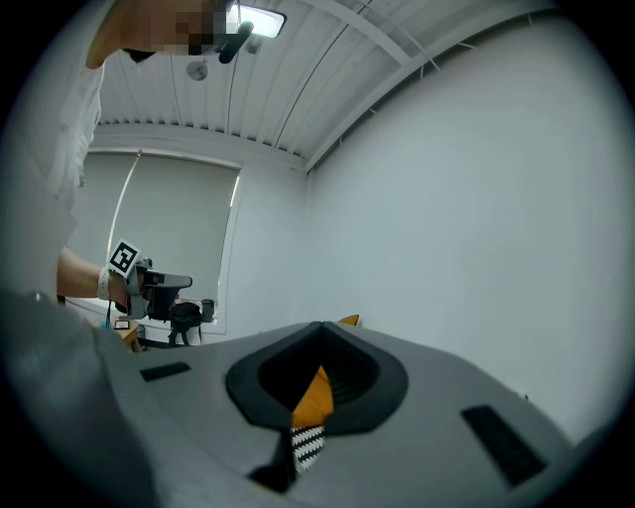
### What is the depth value of point [280, 272] in feet? Round it. Number only.
6

### depth of point [269, 251]
(in feet) Round it. Number only.
6

### Measured from the camera, is point [445, 334] farther than point [259, 296]?
no

### Which is closer to where the photo was taken from, point [270, 171] or point [438, 131]?
point [438, 131]

### Tell me how far into the scene point [220, 254] sits, measured from the camera. (in feet) Round it. Number only.
6

### If you measured straight from point [438, 131] to point [259, 296] with a ruler, what would you get in feet? Round it. Number only.
8

